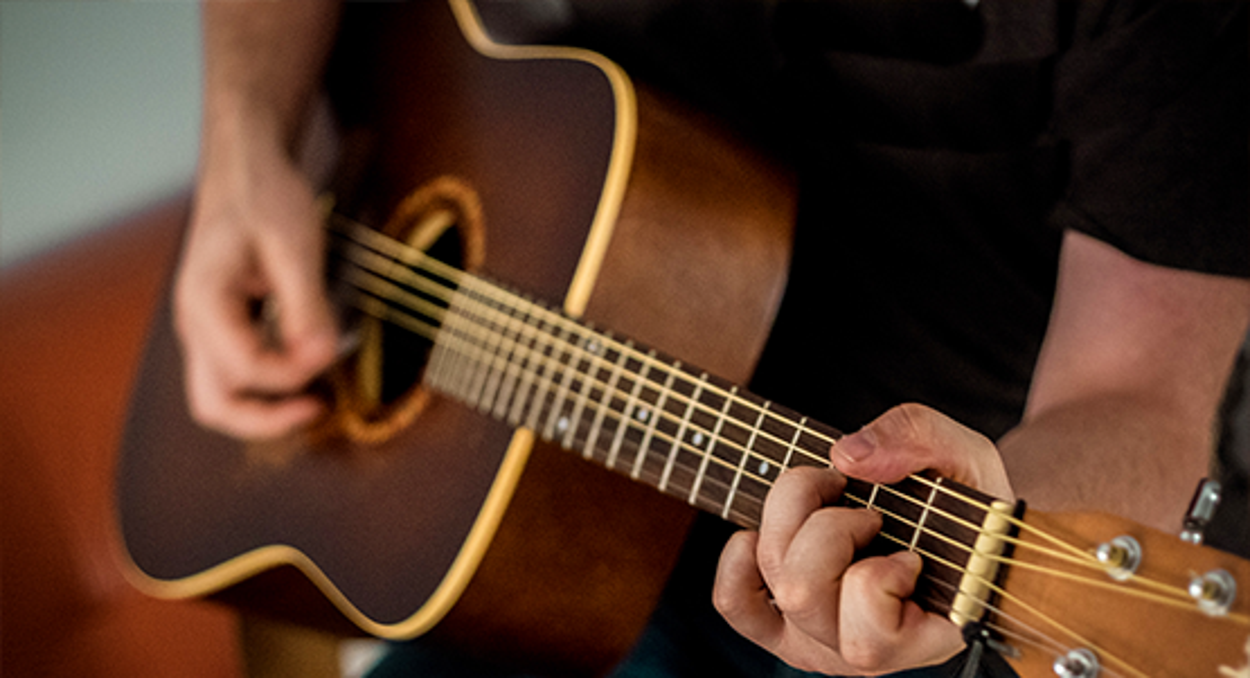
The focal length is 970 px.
From the camera, how far is point column 789, row 447?
(A) 435 mm
(B) 671 mm
(C) 281 mm
C
Point column 1183, row 25 vs the sound hole: is the first one nearer the camera?
(A) No
(B) Yes
B
Quick one: depth of point column 316, row 100?
(A) 1211 mm
(B) 592 mm
B
Tell me the distance between the sound hole at column 395, row 341 and point column 316, row 100.
(A) 420 mm
(B) 194 mm
B
